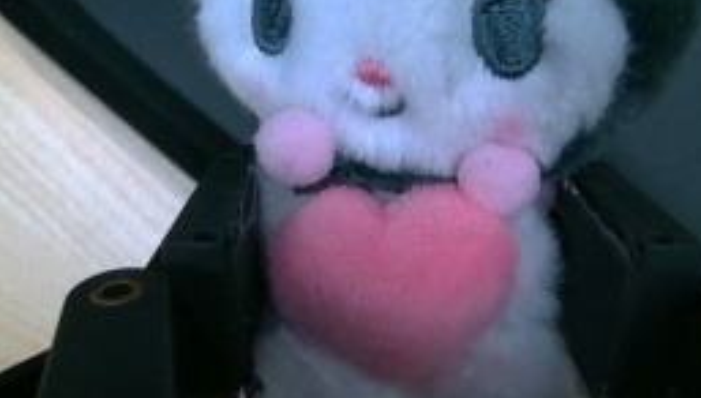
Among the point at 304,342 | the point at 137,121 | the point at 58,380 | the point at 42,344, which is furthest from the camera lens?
the point at 42,344

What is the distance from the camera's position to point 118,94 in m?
0.17

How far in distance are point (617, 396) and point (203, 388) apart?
5.3 cm

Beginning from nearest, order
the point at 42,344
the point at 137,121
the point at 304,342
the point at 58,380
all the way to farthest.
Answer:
1. the point at 58,380
2. the point at 304,342
3. the point at 137,121
4. the point at 42,344

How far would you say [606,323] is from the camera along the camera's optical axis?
0.08m

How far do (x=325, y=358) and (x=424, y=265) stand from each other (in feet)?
0.07

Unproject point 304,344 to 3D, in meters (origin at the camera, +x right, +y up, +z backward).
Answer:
(-0.006, -0.020, -0.083)

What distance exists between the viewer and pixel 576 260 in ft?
0.28

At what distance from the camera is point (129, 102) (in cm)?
16.6

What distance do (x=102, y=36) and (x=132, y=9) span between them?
0.49 inches

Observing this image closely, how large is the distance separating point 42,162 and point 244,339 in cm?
13.2

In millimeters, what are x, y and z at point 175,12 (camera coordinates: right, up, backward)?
(-52, 56, -174)

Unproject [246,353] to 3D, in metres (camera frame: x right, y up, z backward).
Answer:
(-0.014, -0.021, -0.081)

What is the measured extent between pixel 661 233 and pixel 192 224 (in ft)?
0.19

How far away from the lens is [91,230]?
18.0 cm

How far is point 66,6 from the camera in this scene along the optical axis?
0.18 m

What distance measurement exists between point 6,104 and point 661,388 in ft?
0.61

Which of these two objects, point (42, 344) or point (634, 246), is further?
point (42, 344)

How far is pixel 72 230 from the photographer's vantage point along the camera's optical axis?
0.18 m

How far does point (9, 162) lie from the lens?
0.593 ft

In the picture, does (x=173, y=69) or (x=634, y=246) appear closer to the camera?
(x=634, y=246)

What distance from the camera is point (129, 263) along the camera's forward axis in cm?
18.0

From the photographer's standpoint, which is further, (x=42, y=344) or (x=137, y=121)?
(x=42, y=344)
